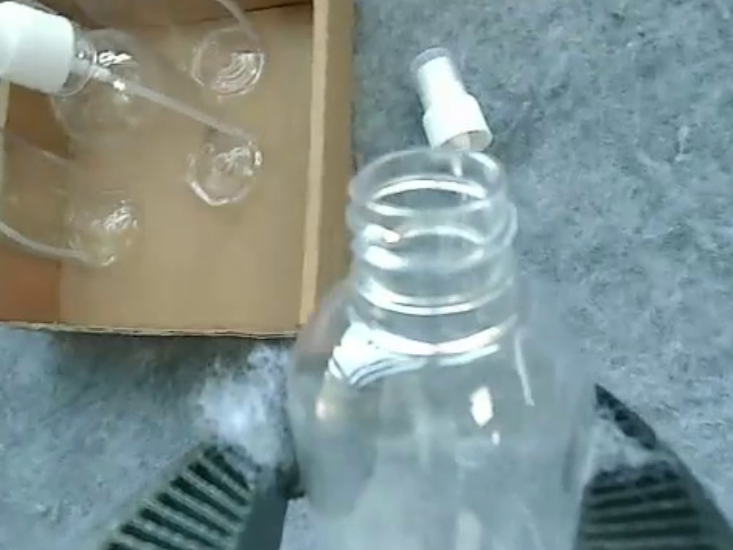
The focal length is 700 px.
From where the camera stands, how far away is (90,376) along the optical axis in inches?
12.26

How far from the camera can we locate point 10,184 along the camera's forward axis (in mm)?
265

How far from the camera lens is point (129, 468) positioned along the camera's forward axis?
0.299 m

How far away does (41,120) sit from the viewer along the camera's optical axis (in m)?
0.315

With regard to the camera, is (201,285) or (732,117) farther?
(201,285)

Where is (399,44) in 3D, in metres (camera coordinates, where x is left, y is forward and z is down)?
(-0.013, 0.289, -0.093)

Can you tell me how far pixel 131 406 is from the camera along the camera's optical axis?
0.995 feet

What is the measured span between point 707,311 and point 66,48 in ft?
0.725

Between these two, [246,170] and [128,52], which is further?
[246,170]

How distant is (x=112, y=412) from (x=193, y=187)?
4.19 inches

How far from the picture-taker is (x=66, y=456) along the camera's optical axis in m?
0.309

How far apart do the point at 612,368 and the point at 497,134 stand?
9.7cm

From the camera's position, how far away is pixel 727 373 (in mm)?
239

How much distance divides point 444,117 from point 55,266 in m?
0.190

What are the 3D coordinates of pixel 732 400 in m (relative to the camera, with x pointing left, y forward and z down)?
(-0.121, 0.238, 0.041)

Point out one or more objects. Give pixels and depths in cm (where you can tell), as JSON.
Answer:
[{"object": "cardboard box", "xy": [328, 128], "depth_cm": 25.7}, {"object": "clear bottle", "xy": [429, 285]}]

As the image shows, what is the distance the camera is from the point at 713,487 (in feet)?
0.771

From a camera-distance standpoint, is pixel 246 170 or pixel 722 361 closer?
pixel 722 361
